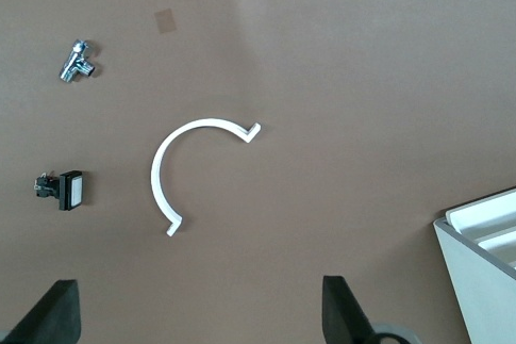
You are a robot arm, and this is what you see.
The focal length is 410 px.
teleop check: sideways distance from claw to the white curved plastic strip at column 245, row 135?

right 32 mm

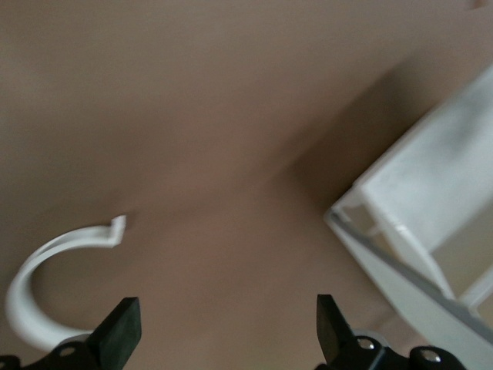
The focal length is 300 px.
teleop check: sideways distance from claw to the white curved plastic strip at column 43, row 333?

left 237 mm

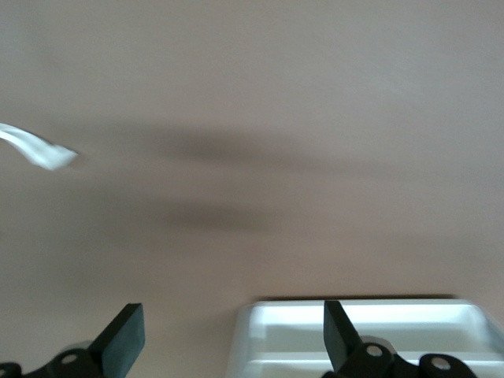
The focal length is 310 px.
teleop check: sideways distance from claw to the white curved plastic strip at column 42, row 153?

left 234 mm

